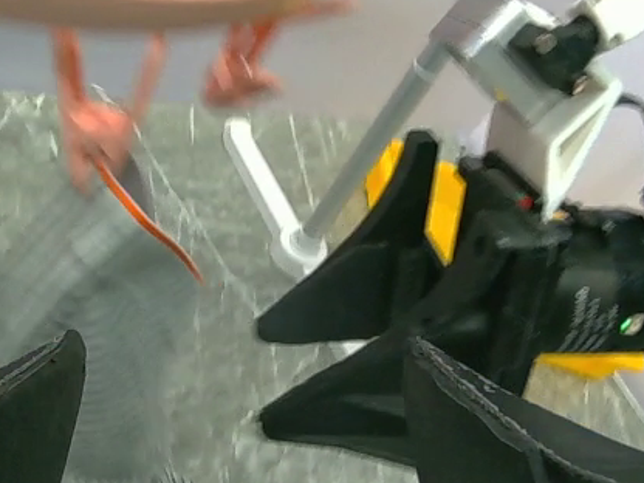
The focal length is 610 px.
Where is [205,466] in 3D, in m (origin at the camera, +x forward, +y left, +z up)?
(0.467, 0.093, -0.180)

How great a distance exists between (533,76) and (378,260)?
4.11 inches

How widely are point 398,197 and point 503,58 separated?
0.079 meters

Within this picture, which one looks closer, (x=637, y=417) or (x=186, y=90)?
(x=186, y=90)

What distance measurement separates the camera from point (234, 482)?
0.473 meters

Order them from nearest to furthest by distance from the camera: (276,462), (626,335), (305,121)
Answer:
(626,335), (276,462), (305,121)

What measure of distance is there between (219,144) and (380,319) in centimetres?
48.2

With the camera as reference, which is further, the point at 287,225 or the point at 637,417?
the point at 637,417

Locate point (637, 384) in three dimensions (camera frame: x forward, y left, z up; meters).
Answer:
(0.879, -0.441, -0.203)

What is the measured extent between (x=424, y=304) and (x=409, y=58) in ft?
2.314

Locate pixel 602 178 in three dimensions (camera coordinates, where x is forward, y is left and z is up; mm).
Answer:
(916, -402, 89)

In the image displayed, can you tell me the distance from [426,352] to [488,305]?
0.239ft

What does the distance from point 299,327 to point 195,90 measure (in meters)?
0.518

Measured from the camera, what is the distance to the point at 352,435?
22.9 cm

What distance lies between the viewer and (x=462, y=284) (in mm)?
200

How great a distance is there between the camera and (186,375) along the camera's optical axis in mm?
510

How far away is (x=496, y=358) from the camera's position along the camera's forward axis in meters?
0.203

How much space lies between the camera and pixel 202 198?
652 mm

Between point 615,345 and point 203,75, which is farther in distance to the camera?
point 203,75

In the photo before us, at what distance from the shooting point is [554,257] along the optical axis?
0.194 metres

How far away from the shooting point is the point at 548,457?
7.9cm

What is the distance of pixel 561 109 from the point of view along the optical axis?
21.0 centimetres

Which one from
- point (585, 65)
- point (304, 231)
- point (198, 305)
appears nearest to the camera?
point (585, 65)
